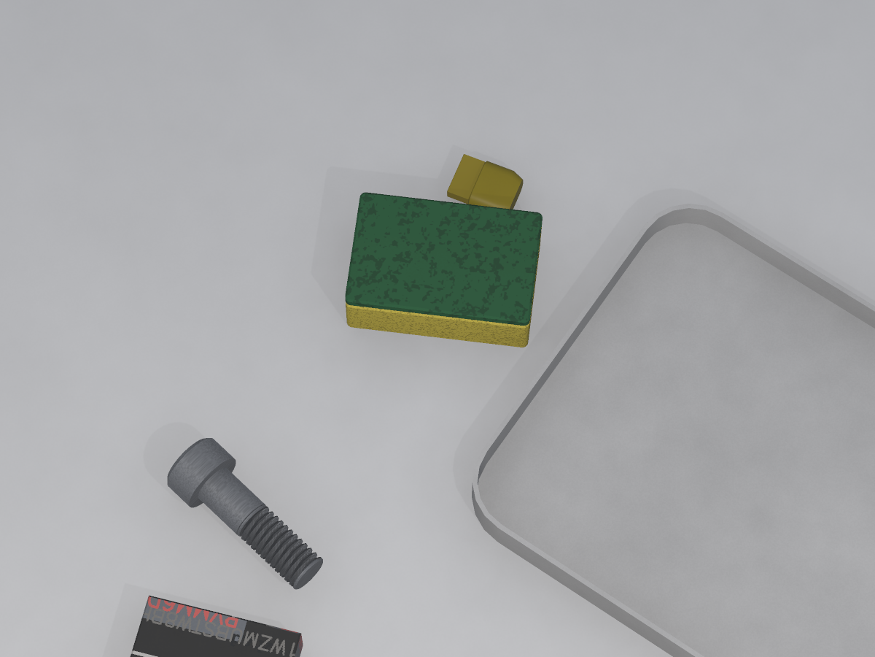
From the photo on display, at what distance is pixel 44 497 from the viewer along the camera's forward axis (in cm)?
142.2

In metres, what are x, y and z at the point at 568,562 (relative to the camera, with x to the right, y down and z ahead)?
(0.062, 0.110, 1.407)

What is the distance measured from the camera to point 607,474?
1423 millimetres

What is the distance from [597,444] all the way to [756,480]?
0.078 m

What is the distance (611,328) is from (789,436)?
101 mm

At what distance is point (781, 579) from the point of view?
1404 millimetres

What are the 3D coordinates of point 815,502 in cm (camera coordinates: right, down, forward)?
(18.0, 8.3, 141.8)

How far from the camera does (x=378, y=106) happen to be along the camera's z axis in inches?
58.99

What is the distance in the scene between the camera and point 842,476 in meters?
1.423

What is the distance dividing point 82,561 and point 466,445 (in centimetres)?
19.1

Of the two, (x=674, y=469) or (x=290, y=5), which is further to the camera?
(x=290, y=5)

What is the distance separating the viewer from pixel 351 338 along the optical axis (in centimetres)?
145.2

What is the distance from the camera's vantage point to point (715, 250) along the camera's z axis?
1466 mm

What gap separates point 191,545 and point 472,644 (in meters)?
0.141

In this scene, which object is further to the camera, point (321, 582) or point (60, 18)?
point (60, 18)

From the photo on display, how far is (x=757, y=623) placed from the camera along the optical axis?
1396mm

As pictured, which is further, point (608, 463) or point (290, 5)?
point (290, 5)

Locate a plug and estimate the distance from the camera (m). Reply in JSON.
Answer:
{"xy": [485, 184], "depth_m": 1.465}
